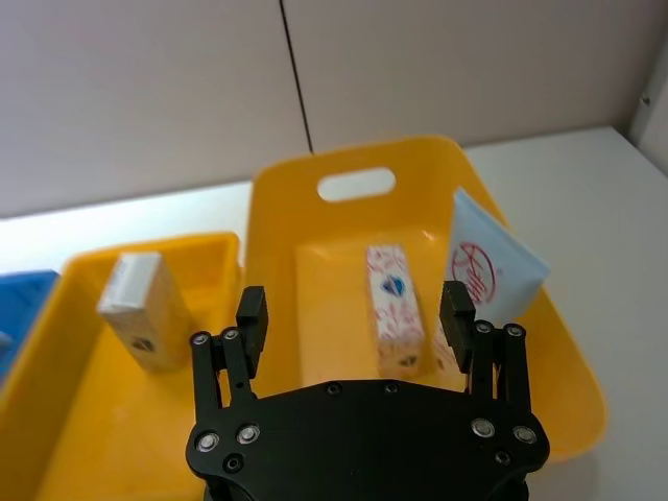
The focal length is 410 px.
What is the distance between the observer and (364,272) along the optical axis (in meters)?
0.424

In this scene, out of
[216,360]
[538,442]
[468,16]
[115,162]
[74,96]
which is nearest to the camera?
[538,442]

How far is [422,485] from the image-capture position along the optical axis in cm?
9.4

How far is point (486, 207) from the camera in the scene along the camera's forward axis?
0.313 m

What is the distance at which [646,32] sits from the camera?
425mm

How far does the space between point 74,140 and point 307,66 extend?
30.1 cm

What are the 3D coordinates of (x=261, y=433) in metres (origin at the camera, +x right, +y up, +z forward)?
(-0.019, -0.049, 0.107)

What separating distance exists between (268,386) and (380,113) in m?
0.343

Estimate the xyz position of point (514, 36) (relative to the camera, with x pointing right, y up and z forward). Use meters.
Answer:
(0.188, 0.224, 0.427)

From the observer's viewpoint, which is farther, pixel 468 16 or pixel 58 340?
pixel 468 16

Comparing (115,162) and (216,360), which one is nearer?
(216,360)

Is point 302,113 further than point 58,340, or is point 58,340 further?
point 302,113

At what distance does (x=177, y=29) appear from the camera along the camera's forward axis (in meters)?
0.418

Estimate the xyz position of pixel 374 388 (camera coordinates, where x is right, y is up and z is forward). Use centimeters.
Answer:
(1.1, -4.1, 11.8)

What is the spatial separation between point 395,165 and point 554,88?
0.776 ft

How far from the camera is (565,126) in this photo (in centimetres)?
50.4

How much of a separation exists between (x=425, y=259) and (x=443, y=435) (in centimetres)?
32.3

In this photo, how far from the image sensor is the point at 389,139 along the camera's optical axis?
0.516 m

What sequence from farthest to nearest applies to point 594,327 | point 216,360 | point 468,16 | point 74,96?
point 74,96 > point 468,16 > point 594,327 > point 216,360

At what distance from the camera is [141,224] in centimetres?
52.8

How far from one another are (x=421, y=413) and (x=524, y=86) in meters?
0.465

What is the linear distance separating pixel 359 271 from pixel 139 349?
0.215 m

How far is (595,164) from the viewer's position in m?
0.480
